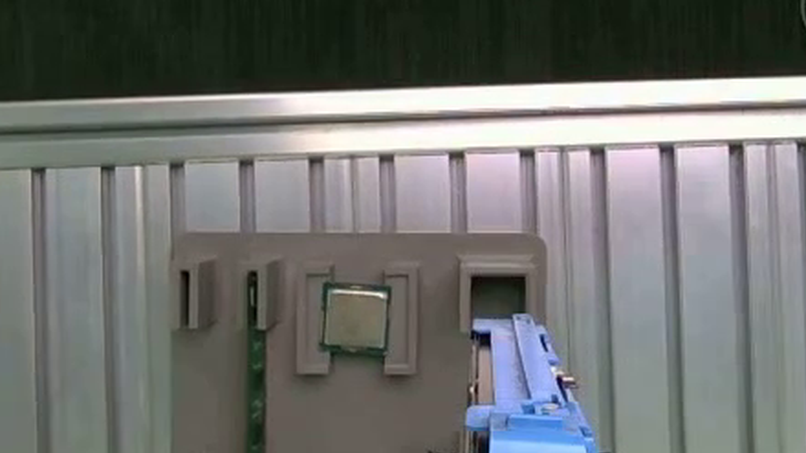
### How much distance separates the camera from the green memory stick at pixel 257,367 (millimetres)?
385 millimetres.

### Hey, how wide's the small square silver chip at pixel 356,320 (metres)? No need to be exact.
0.04 metres.

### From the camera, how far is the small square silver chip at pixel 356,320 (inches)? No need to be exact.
15 inches.

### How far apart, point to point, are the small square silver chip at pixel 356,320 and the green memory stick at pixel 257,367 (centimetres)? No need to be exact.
6 centimetres.

